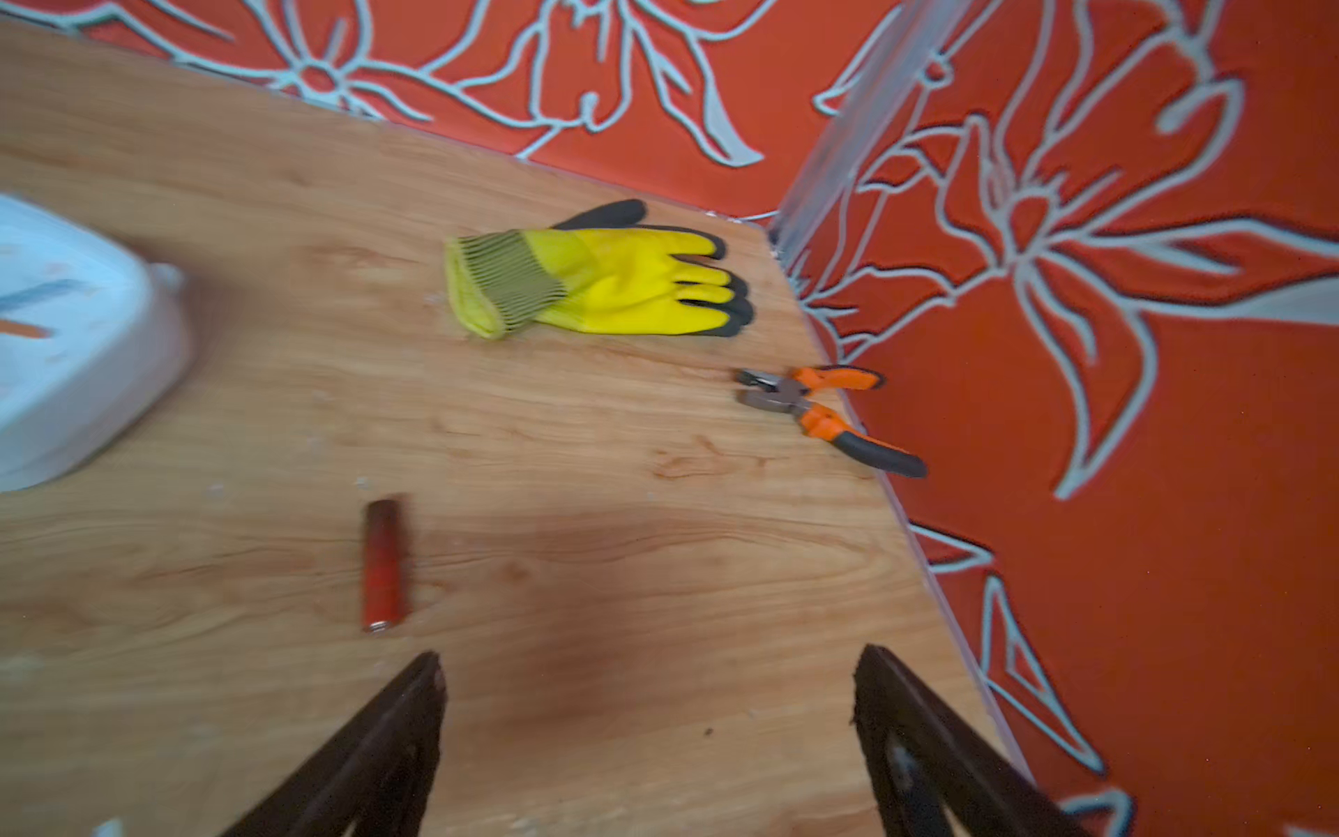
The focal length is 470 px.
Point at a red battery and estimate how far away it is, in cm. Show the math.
Pixel: (383, 530)
Edge pixels: (385, 499), (385, 628)
Span in the image = 628 - 499 = 129 px
Actual span ≈ 4.9 cm
Depth = focal length × actual span / span in the image = 470 × 4.9 / 129 = 17.9 cm
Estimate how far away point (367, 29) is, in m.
0.383
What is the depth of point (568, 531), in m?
0.239
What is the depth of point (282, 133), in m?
0.326
